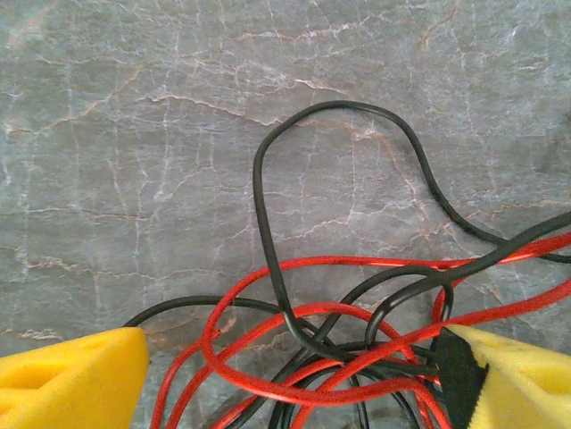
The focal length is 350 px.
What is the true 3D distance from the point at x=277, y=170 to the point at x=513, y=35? 13.6 cm
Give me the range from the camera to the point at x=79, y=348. 7.9 cm
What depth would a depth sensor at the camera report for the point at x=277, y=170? 15.0 cm
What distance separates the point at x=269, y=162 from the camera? 15.1 cm
